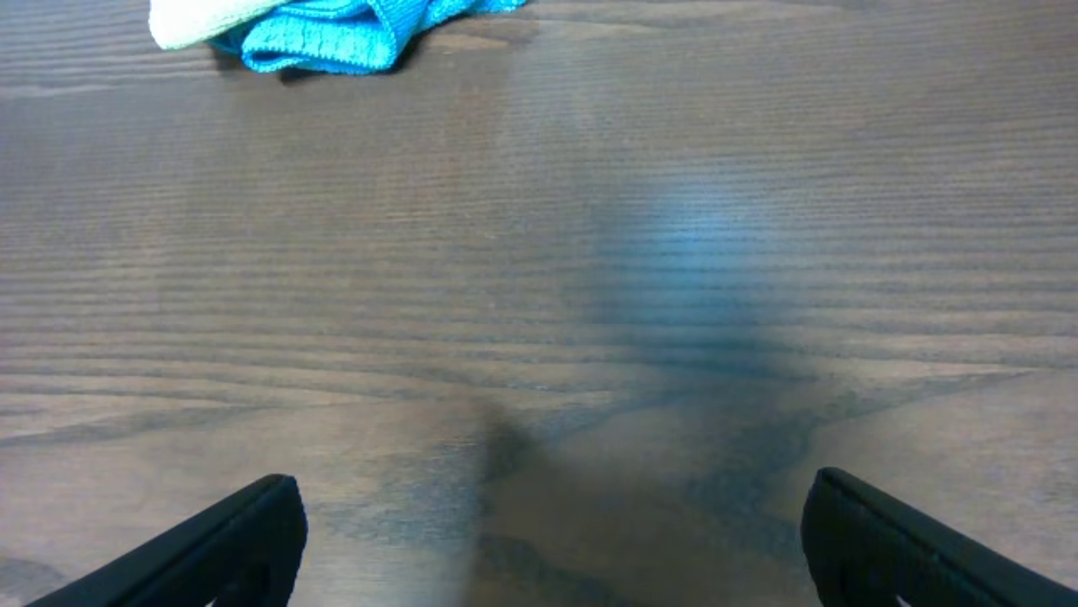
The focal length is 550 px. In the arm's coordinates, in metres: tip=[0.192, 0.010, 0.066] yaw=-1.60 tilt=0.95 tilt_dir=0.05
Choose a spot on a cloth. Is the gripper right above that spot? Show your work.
Cloth: pixel (342, 36)
Where the gripper would land: (566, 540)
Offset right in the image ≈ -0.101 m
Offset up in the image ≈ 0.216 m
Image right, in the arm's axes = (cos(yaw), sin(yaw)) = (cos(-1.60), sin(-1.60)) = (-0.029, -1.000)
Image up, in the arm's axes = (-sin(yaw), cos(yaw)) = (1.000, -0.029)
Move = offset right × image right + offset up × image up = -0.101 × (-0.029, -1.000) + 0.216 × (1.000, -0.029) = (0.219, 0.095) m
Goal = tip + move = (0.192, 0.010) + (0.219, 0.095) = (0.411, 0.105) m
Distance to move = √(0.219² + 0.095²) = 0.239 m
Lined up (within 0.02 m)? 0.239 ≥ 0.02, so no
